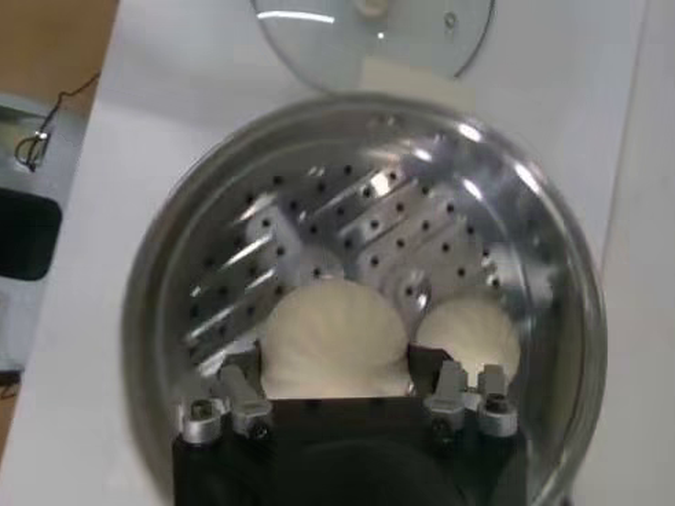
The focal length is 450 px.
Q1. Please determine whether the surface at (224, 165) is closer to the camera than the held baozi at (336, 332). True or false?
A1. false

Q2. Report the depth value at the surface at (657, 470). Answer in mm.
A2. It's 529 mm away.

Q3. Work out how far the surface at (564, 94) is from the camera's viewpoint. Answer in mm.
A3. It's roughly 552 mm from the lens.

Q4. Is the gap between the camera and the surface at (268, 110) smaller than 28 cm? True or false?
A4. false

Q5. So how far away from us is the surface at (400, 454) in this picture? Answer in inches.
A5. That's 5.4 in.

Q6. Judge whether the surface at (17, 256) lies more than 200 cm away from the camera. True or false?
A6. false

